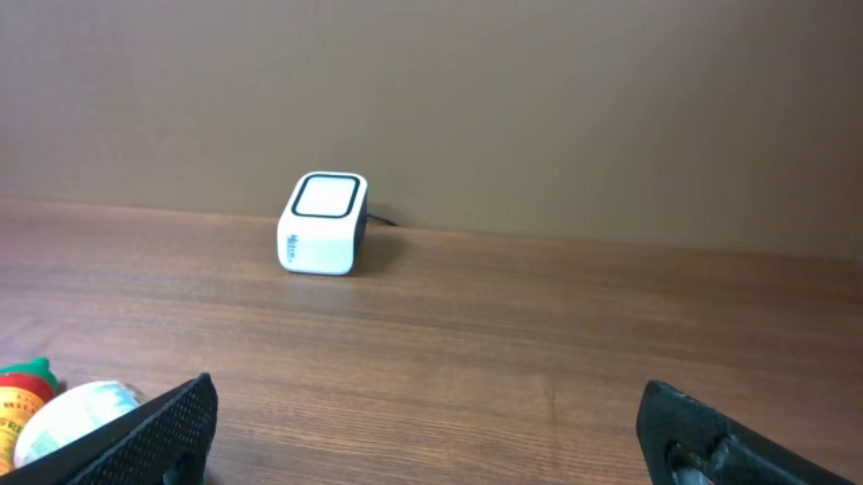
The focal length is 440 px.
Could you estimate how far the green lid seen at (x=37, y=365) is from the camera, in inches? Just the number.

12.3

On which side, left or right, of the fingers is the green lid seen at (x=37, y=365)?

left

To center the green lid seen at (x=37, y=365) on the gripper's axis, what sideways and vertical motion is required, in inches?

left 11.1, then down 5.5

